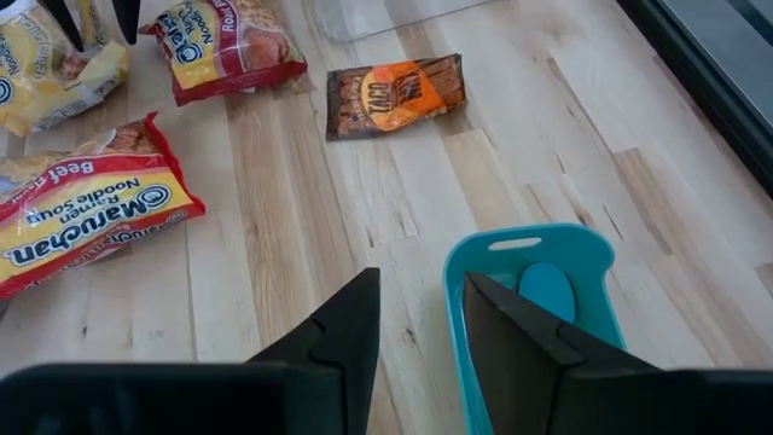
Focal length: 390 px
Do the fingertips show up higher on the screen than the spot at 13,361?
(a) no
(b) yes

(b) yes

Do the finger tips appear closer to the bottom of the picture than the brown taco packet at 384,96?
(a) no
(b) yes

(b) yes

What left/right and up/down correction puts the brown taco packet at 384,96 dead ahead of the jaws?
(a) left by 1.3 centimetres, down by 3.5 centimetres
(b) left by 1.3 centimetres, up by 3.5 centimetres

(b) left by 1.3 centimetres, up by 3.5 centimetres

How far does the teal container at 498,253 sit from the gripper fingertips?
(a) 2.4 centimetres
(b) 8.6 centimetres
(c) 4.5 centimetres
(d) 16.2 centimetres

(d) 16.2 centimetres

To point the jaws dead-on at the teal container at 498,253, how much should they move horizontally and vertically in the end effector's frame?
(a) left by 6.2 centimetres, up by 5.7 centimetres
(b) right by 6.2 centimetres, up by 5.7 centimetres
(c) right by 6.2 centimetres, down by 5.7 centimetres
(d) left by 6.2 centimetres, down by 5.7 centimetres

(c) right by 6.2 centimetres, down by 5.7 centimetres

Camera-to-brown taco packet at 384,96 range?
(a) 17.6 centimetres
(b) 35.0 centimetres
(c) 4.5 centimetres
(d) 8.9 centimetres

(b) 35.0 centimetres

